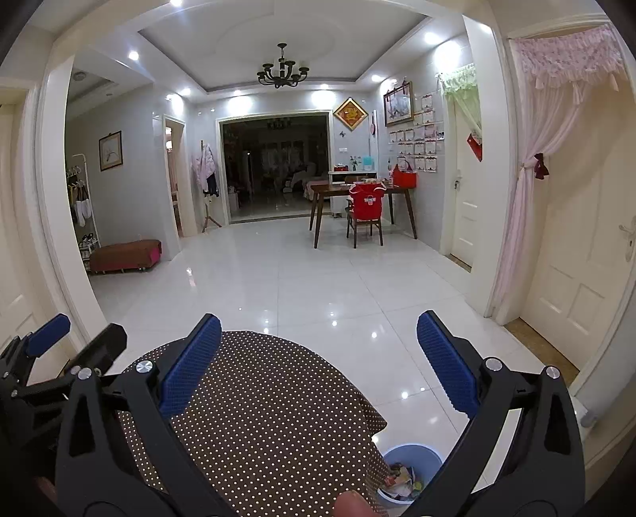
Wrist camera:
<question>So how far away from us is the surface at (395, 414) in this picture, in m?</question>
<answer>0.98</answer>
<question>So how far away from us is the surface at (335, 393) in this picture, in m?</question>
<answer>0.40</answer>
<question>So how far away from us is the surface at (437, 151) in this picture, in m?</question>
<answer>2.62</answer>
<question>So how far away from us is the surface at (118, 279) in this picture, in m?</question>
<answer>2.47</answer>
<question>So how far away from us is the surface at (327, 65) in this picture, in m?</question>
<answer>3.21</answer>
